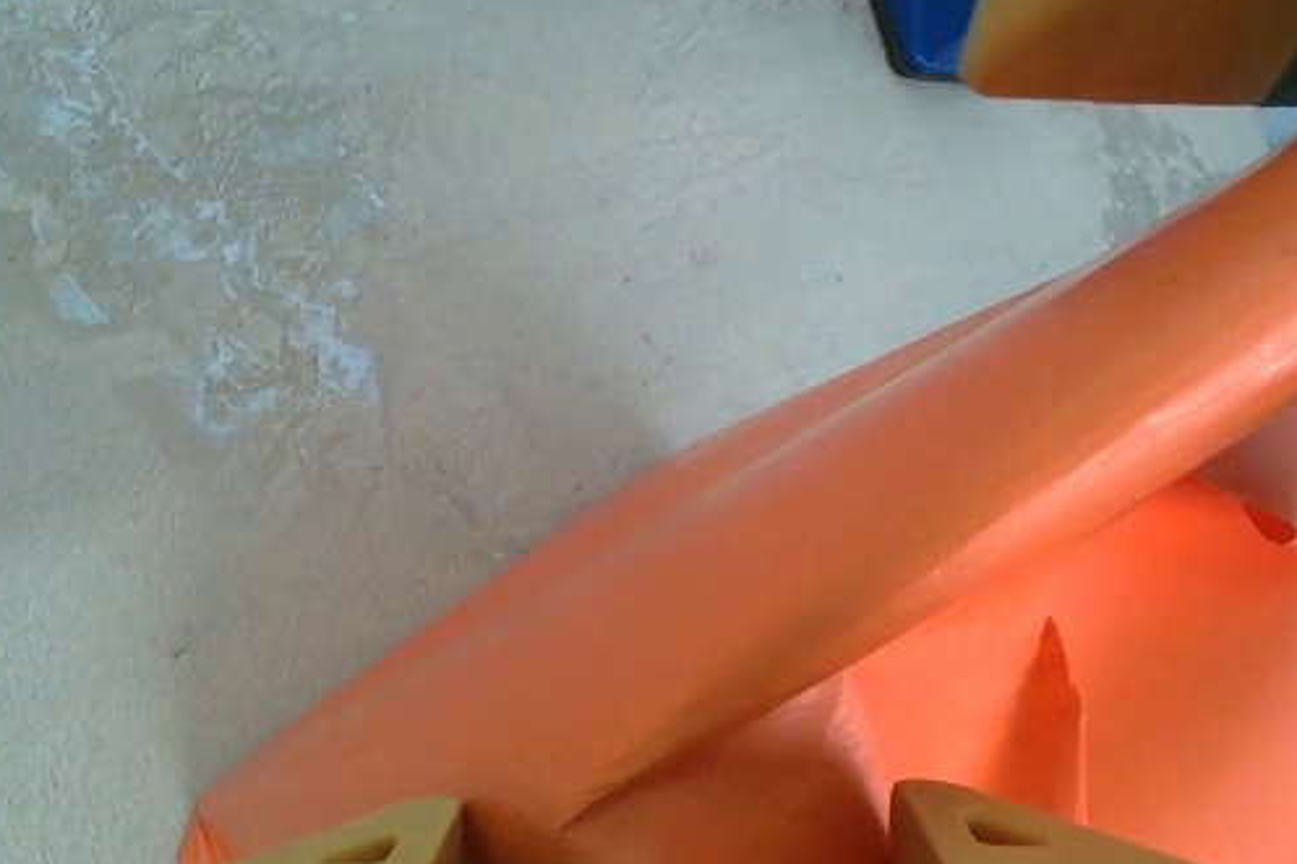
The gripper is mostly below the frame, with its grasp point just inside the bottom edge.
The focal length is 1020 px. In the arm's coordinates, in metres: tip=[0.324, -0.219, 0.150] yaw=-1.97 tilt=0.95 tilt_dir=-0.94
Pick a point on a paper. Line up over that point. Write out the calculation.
Paper: at (885, 523)
Going straight down, the gripper lands at: (674, 834)
Gap right in the image ≈ -0.002 m
Gap up in the image ≈ 0.023 m
Image right, in the arm's axes = (cos(yaw), sin(yaw)) = (cos(-1.97), sin(-1.97)) = (-0.389, -0.921)
Image up, in the arm's axes = (-sin(yaw), cos(yaw)) = (0.921, -0.389)
Move = gap right · image right + gap up · image up = -0.002 · (-0.389, -0.921) + 0.023 · (0.921, -0.389) = (0.022, -0.007) m
Goal = tip + move = (0.324, -0.219) + (0.022, -0.007) = (0.346, -0.226) m
Distance to move = √(0.022² + (-0.007)²) = 0.023 m
Lined up already (within 0.02 m)? 0.023 ≥ 0.02, so no
